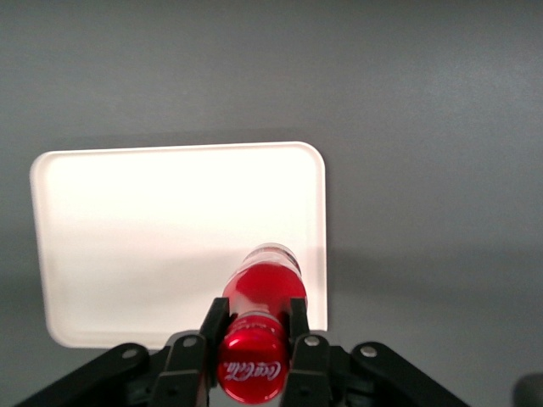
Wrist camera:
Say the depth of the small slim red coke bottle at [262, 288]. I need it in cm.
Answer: 15.8
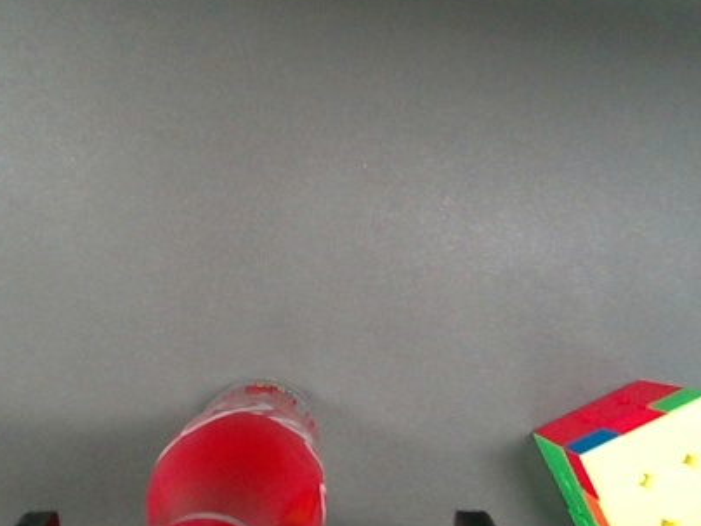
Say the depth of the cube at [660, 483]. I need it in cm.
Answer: 25.1
